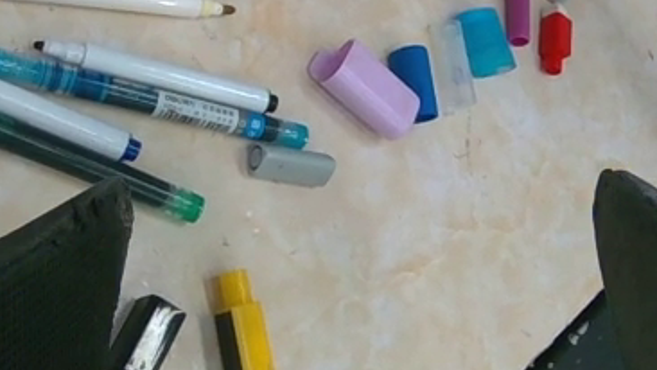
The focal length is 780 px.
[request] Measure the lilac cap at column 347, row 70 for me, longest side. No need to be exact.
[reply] Roughly 5 cm
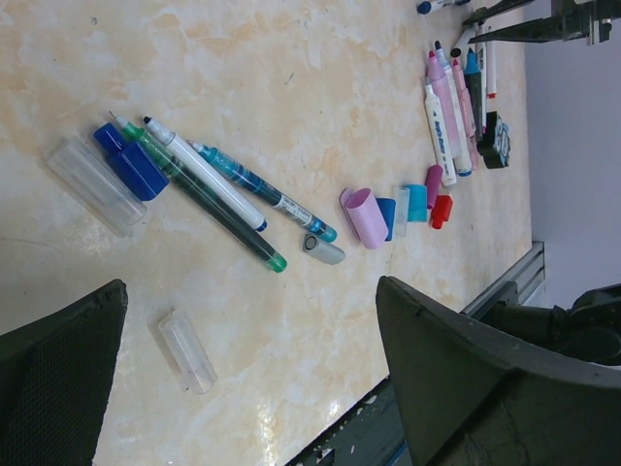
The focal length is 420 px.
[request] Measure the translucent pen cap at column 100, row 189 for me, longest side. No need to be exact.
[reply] Roughly 4 cm
